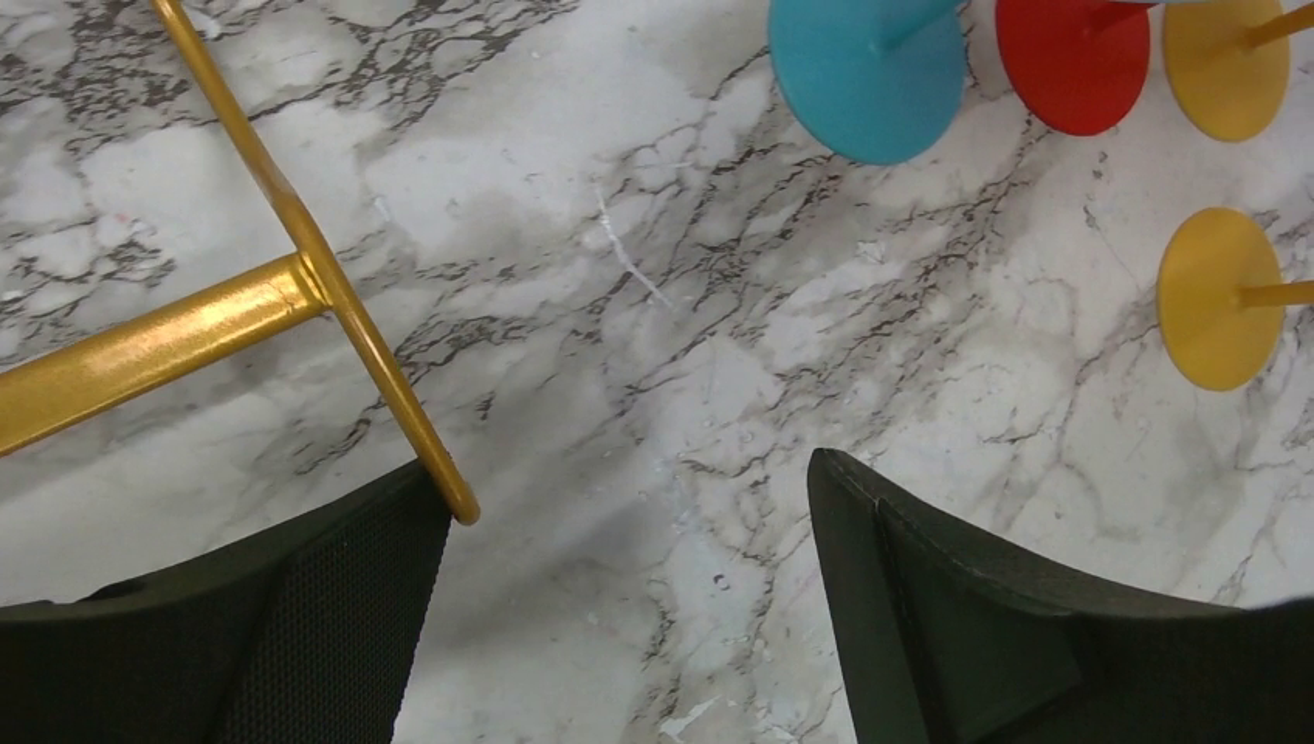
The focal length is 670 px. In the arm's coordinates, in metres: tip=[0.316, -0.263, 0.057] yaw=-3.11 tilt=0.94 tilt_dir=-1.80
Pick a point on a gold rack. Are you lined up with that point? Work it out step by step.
Gold rack: pixel (152, 349)
Spot straight below the gripper: (586, 450)
Offset right in the picture ≈ -0.093 m
Offset up in the picture ≈ 0.025 m
Picture right, in the arm's axes = (cos(yaw), sin(yaw)) = (cos(-3.11), sin(-3.11)) = (-1.000, -0.032)
Picture up, in the arm's axes = (-sin(yaw), cos(yaw)) = (0.032, -1.000)
Move = offset right · picture right + offset up · picture up = -0.093 · (-1.000, -0.032) + 0.025 · (0.032, -1.000) = (0.094, -0.022) m
New position = tip + move = (0.316, -0.263) + (0.094, -0.022) = (0.410, -0.285) m
Length of the move = √(0.094² + (-0.022)²) = 0.097 m
Lined up (within 0.02 m)? 0.097 ≥ 0.02, so no
